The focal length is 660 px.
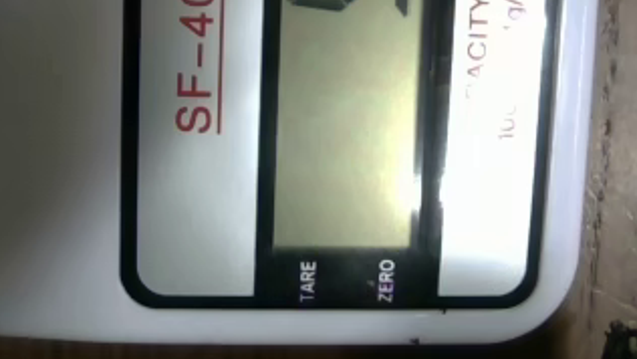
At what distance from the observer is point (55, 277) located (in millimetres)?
88

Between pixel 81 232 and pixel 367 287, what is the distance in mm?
39

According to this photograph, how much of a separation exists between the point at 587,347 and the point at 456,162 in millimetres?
42

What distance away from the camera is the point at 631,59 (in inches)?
4.01

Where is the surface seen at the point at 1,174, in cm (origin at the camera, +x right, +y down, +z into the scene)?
(-4.2, -0.1, 8.5)

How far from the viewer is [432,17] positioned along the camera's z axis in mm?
87

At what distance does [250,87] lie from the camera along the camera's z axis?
8.6 cm

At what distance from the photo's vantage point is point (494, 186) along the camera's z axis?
0.091 metres

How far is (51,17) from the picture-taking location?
0.271 ft

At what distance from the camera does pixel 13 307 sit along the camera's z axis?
0.088 meters

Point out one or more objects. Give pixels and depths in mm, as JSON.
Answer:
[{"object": "display", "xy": [347, 45], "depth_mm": 86}, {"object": "scale", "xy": [47, 45], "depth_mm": 83}]

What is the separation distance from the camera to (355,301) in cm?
9.1

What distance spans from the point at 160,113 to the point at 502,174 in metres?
0.047

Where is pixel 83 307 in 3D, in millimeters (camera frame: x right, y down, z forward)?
(-32, 17, 88)
